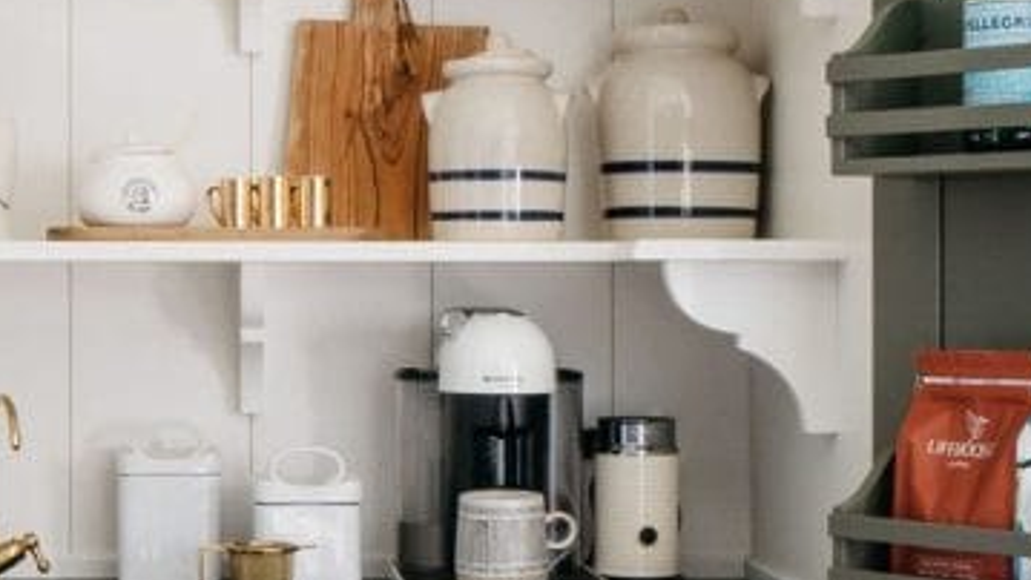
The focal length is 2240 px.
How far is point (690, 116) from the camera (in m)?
2.494
